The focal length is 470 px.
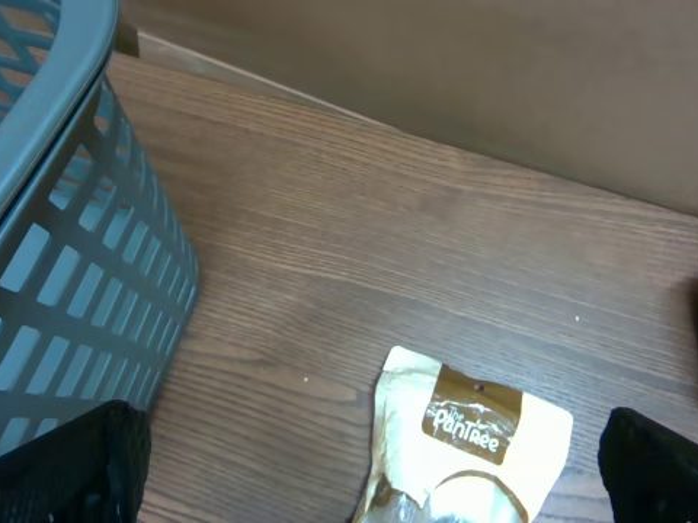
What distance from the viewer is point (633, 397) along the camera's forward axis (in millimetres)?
381

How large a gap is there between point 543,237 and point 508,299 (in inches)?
2.86

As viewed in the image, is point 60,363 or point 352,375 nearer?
point 60,363

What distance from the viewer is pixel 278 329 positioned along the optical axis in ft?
1.344

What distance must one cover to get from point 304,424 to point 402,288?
0.465 feet

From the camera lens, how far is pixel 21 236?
166mm

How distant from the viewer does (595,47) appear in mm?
327

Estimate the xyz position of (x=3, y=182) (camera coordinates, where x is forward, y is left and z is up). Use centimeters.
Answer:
(14.6, 10.4, 2.4)

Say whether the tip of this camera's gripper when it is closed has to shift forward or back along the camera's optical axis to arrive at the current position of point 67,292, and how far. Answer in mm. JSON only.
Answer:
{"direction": "forward", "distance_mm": 116}

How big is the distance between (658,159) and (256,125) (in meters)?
0.376

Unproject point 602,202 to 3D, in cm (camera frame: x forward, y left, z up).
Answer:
(44.7, -24.7, 5.7)

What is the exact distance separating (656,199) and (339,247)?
31.0 cm

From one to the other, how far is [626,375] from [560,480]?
0.105 m

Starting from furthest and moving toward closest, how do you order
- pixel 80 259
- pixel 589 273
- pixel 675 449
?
pixel 589 273
pixel 80 259
pixel 675 449

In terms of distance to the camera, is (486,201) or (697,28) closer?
(697,28)

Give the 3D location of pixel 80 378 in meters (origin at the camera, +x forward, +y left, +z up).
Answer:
(0.244, 0.136, -0.060)

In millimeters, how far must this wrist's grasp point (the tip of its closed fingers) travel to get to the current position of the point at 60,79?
152

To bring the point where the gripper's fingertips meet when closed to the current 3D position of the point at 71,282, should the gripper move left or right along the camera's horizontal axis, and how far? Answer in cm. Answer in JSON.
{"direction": "left", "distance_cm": 12.6}

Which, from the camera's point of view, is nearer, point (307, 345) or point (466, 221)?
point (307, 345)

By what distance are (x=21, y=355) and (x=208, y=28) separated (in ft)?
1.311

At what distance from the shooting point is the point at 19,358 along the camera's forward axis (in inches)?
7.64

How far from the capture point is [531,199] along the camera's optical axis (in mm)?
449

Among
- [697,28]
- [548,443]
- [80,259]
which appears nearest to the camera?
[80,259]

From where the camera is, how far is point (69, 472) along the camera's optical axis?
76 millimetres

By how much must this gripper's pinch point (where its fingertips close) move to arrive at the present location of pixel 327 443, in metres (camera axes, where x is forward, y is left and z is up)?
(0.280, 0.020, -0.111)

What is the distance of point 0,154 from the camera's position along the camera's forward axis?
0.148 metres

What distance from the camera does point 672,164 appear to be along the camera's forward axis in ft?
1.298
